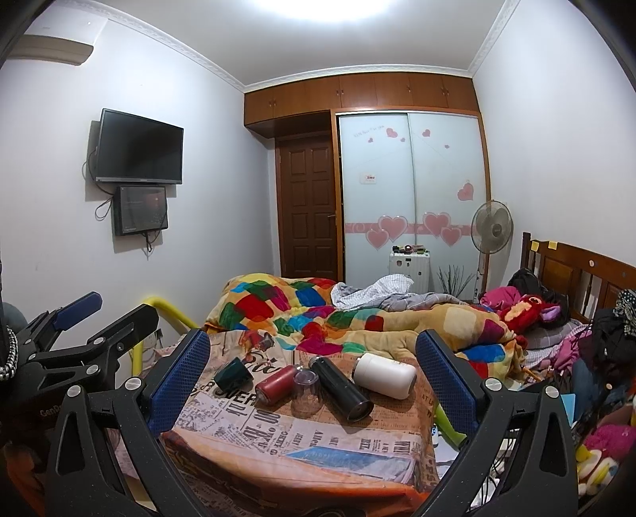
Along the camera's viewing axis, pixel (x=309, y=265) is 3.3 m out.
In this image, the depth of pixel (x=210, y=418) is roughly 0.4 m.
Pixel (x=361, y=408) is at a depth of 0.4 m.
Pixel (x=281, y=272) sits 3.4 m from the camera.
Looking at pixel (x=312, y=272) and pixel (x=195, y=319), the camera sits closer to pixel (x=195, y=319).
